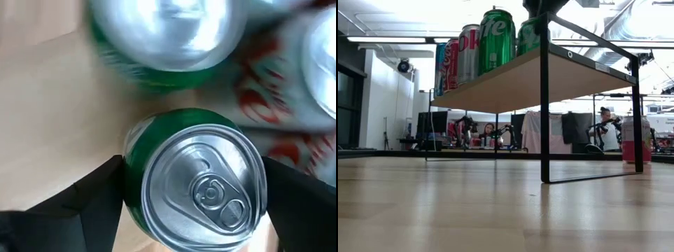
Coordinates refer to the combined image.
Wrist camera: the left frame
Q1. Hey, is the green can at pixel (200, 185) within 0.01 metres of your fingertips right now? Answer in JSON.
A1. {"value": false}

